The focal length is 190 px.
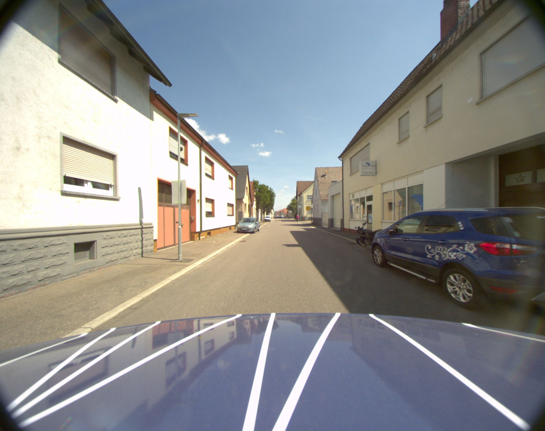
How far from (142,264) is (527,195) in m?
12.8

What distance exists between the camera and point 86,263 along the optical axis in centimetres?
519

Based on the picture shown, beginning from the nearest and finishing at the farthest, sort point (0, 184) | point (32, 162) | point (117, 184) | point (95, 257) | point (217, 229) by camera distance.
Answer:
point (0, 184)
point (32, 162)
point (95, 257)
point (117, 184)
point (217, 229)

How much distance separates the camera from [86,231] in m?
5.16

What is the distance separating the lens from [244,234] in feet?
57.2

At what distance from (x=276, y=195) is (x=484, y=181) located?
1580 inches

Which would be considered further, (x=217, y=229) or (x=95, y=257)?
(x=217, y=229)

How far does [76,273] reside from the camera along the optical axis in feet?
15.8

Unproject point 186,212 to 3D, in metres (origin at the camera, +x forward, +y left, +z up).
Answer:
(11.13, 5.07, 0.28)

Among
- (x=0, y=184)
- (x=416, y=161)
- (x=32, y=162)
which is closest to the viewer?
(x=0, y=184)

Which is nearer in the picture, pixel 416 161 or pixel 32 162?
pixel 32 162

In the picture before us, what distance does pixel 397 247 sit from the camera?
4.74 m

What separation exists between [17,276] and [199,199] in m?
8.62

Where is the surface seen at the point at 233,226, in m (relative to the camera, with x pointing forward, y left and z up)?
(21.00, 4.37, -0.92)

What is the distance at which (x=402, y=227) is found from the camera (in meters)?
4.86

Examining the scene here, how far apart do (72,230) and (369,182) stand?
14.1m

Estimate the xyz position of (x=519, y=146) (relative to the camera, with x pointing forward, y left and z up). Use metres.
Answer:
(4.91, -6.31, 1.81)

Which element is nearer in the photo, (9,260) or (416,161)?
(9,260)

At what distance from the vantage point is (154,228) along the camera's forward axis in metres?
7.90

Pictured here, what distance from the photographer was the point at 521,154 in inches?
245

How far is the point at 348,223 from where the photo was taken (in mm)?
16728

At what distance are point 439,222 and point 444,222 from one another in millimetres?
101

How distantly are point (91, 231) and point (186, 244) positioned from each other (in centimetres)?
610
